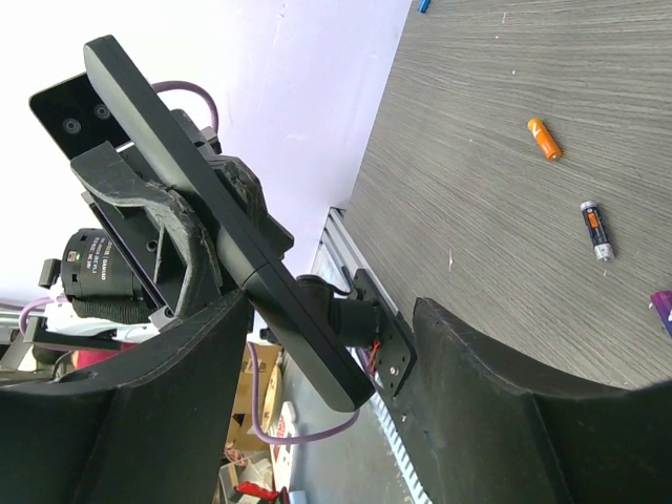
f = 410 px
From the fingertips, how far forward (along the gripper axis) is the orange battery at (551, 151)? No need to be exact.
7 inches.

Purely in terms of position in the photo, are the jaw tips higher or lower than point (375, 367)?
Higher.

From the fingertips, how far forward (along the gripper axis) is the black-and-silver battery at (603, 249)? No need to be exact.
3 inches.

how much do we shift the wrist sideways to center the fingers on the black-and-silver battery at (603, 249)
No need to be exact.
Right: 7 inches.

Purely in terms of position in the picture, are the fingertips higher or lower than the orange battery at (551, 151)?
Lower.

